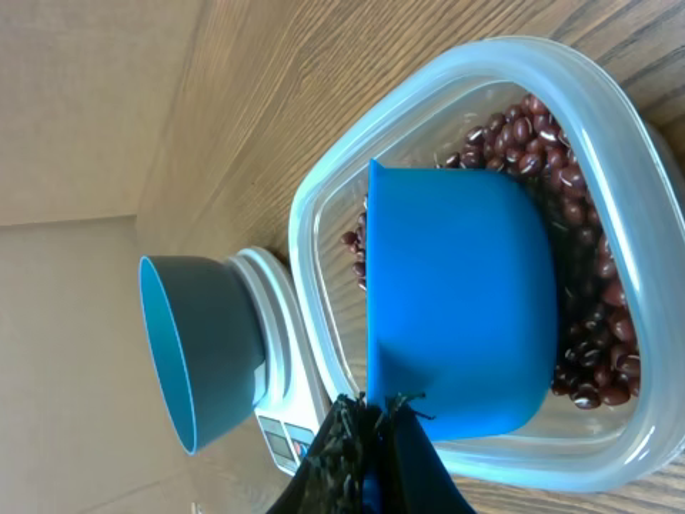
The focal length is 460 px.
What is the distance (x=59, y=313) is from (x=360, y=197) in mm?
1037

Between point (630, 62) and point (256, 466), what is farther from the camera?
point (256, 466)

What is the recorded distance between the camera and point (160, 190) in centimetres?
82.0

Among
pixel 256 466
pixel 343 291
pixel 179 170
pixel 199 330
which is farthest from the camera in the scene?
pixel 179 170

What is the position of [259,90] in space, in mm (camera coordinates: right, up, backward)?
(-69, 141, -398)

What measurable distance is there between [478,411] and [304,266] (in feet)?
0.40

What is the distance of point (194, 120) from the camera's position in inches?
22.58

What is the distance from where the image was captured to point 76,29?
48.6 cm

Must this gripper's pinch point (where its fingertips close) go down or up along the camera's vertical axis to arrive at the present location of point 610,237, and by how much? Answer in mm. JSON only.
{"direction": "up", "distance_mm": 38}

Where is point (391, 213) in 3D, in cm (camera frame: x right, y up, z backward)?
(1.3, 1.1, -11.8)

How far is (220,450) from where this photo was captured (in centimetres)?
77.0

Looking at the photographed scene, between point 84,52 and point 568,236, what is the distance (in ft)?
1.86

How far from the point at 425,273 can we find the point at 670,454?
0.208 feet

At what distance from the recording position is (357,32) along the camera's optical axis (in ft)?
0.87

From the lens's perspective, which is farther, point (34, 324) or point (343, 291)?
point (34, 324)

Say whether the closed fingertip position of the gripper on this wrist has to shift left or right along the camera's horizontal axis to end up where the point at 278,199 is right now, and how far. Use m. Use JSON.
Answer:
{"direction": "left", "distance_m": 0.061}

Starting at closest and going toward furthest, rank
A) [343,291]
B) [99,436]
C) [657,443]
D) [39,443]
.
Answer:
[657,443], [343,291], [39,443], [99,436]

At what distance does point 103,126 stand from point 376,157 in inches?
25.74

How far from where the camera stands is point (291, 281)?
1.276 ft

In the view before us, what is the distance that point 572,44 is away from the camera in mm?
157

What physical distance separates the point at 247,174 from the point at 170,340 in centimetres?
18.0

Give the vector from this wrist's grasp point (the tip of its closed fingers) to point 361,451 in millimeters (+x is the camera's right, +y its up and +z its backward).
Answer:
(-5, 5, 25)

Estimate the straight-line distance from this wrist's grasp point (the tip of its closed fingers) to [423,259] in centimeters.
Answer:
4.0

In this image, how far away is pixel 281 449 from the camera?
45.2cm

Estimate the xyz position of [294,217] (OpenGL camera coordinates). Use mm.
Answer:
(-20, 17, -205)

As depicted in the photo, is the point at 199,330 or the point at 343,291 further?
the point at 199,330

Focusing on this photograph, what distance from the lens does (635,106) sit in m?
0.14
